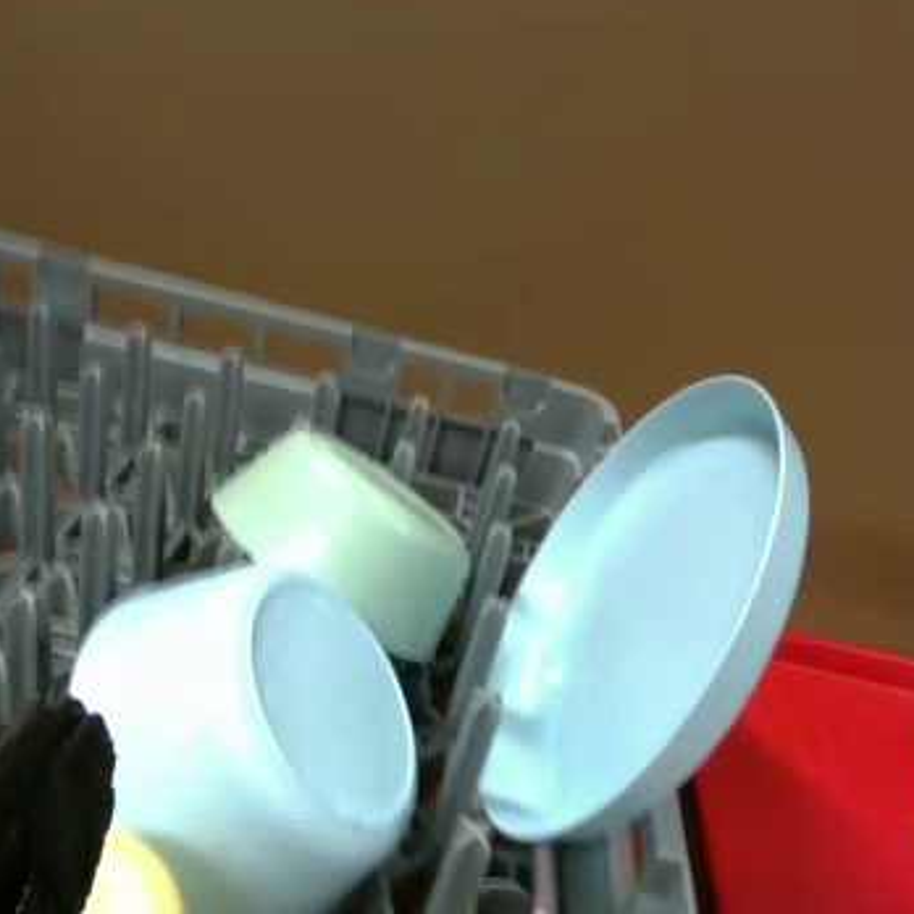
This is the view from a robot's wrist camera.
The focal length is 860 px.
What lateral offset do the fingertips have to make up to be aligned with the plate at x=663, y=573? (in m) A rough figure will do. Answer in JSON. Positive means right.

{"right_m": 0.06}

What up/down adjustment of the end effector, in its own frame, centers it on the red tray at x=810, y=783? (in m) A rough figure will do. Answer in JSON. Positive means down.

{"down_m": 0.26}

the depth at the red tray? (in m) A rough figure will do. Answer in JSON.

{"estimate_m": 0.42}

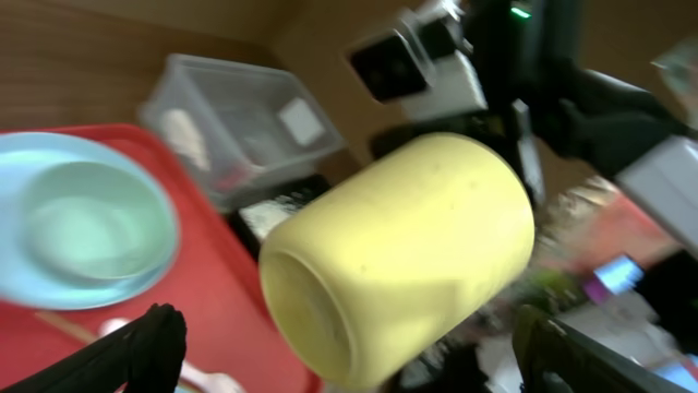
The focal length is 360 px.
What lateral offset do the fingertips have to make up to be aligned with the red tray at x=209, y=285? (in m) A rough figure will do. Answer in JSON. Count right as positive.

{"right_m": -0.16}

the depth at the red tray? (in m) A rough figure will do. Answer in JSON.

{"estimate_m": 0.41}

